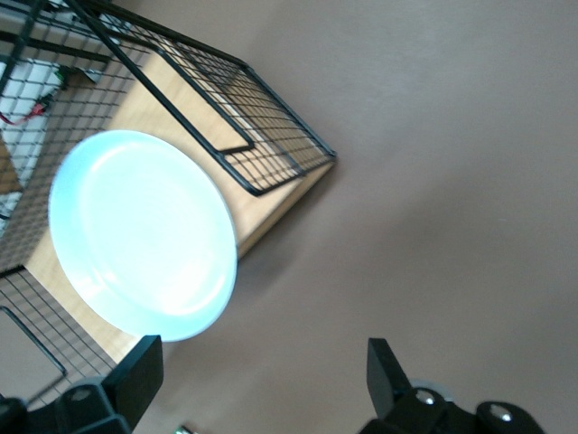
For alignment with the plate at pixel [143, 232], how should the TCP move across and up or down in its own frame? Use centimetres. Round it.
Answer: left by 12cm / up by 3cm
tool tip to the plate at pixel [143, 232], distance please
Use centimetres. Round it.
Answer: 20cm
